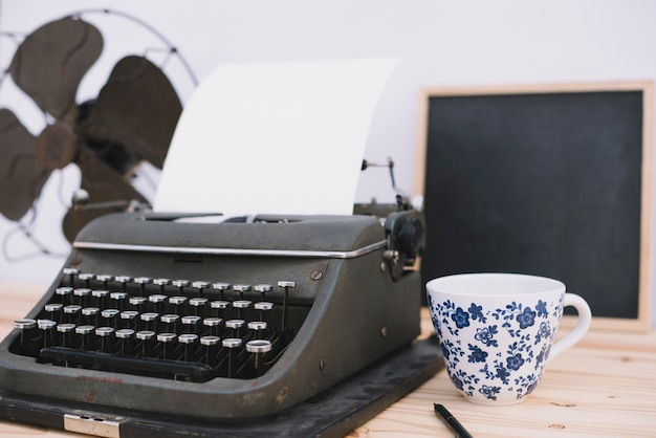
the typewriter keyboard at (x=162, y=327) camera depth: 35.4 in
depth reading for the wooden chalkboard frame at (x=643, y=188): 43.4 in
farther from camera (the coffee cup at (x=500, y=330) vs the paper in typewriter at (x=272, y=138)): the paper in typewriter
